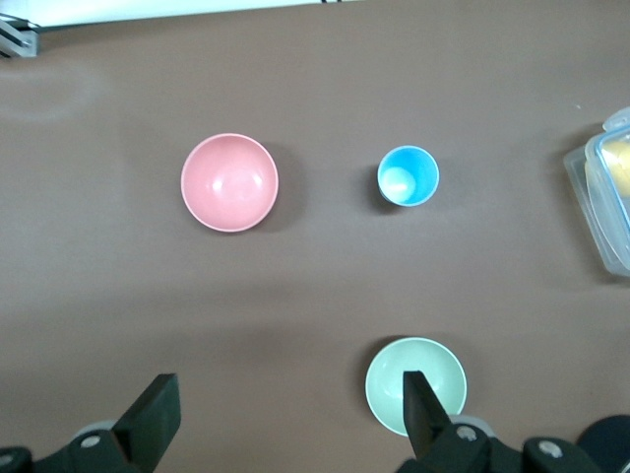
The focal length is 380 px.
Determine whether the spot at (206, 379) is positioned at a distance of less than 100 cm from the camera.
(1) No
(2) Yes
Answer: (2) Yes
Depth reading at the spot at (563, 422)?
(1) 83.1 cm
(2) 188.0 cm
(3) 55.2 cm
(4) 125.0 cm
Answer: (3) 55.2 cm
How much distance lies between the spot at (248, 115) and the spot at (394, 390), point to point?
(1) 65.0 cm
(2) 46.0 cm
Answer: (2) 46.0 cm
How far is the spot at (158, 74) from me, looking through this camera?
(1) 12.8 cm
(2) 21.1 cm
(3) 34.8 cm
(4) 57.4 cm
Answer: (4) 57.4 cm
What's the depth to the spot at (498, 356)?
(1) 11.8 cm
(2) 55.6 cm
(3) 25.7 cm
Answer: (2) 55.6 cm
